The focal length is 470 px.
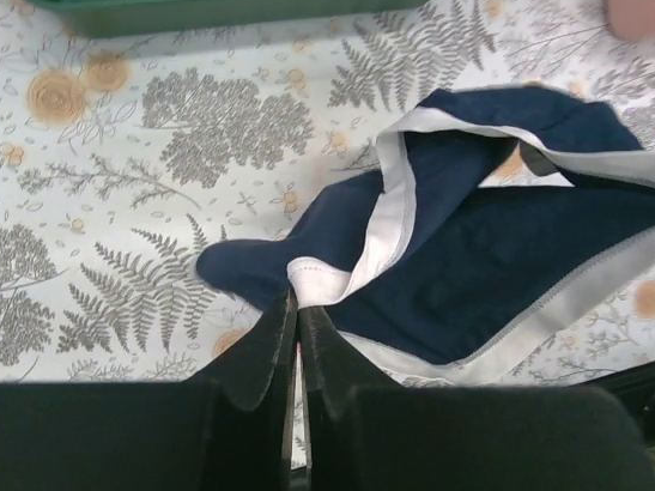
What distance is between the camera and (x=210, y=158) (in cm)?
36.0

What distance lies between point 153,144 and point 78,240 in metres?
0.092

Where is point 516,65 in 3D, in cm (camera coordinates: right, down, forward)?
(16.4, -15.7, 41.5)

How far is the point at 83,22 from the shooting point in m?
0.287

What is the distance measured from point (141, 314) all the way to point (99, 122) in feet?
0.486

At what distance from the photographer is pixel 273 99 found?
36.7 cm

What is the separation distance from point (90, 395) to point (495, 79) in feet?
1.442

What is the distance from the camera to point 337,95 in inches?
14.91

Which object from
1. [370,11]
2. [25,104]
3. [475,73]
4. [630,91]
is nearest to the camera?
[25,104]

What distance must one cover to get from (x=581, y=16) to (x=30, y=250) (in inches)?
19.66

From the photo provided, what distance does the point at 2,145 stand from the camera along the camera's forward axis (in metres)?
0.323

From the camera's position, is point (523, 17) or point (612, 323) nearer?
point (523, 17)

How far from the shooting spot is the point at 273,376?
8.2 centimetres

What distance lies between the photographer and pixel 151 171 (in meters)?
0.350

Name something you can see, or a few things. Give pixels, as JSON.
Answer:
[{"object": "band", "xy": [329, 276]}]

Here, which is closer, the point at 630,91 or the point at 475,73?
the point at 475,73

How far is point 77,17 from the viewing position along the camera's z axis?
273 mm

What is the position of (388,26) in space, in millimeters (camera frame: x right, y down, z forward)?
(49, -178, 383)
